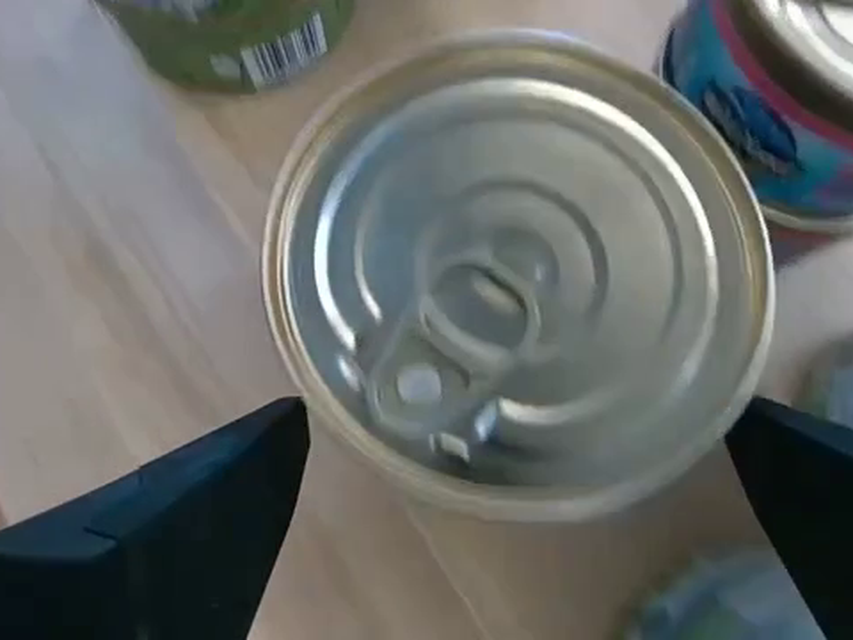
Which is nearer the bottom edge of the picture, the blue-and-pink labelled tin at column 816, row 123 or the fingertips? The fingertips.
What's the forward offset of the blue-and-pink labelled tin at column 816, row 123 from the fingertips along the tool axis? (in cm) 4 cm.
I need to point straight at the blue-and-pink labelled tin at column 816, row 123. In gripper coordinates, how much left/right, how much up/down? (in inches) Right: 3 in, then up: 2 in.
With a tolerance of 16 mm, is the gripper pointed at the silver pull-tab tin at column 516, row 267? No.
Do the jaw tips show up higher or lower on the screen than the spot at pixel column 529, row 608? Higher.
